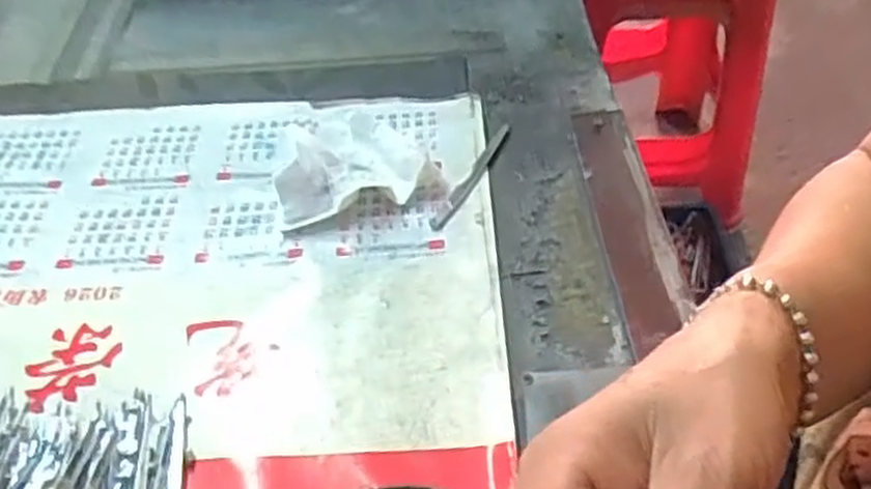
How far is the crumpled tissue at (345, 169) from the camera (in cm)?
49.6
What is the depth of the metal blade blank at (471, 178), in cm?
48.9
